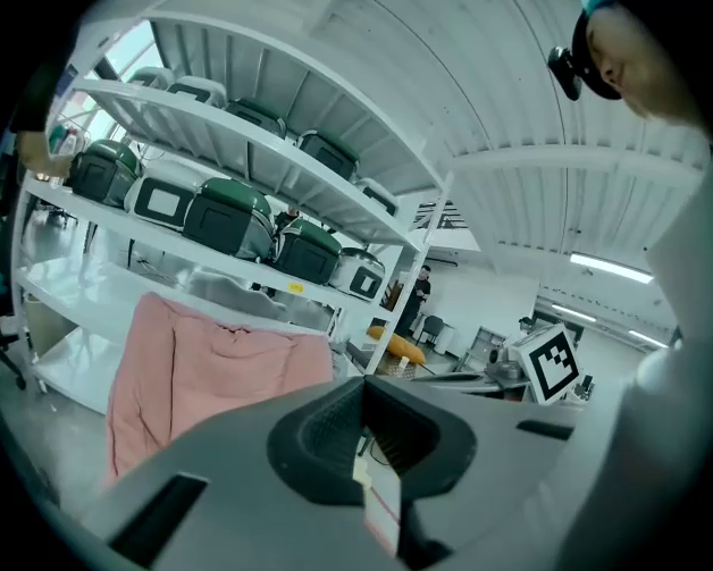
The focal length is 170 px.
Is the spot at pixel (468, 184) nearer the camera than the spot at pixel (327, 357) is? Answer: Nope.
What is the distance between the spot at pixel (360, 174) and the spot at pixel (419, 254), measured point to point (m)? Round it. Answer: 0.77 m.
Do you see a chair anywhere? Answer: Yep.
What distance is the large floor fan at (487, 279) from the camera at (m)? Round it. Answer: No large floor fan visible.
